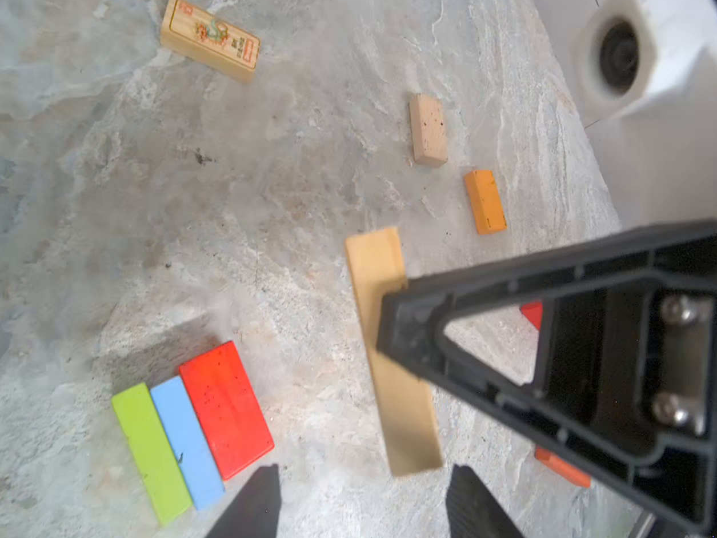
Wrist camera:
[request] which way to nudge the arm for the lime green block seen at 134,406, left or right
[reply] left
[request] What planar move lines the claw up with the plain tan block seen at 427,118, no forward motion?
[reply] 2.4 inches right and 1.7 inches up
[request] how much further forward from fingertips to the plain tan block seen at 427,118
[reply] ~12.2 inches
[request] If the hand keeps moving straight where it points, how far until the fingertips are level with the plain tan plank seen at 374,253?
[reply] ~1.3 inches
[request] How close are the fingertips to the light blue block seen at 168,394, distance-wise?
[reply] ~5.3 inches
[request] How far up or down in the gripper frame must the TCP shift to be aligned with the plain tan plank seen at 374,253?
[reply] 1.7 inches up
[request] distance camera the lime green block seen at 134,406
[reply] ~7.1 inches
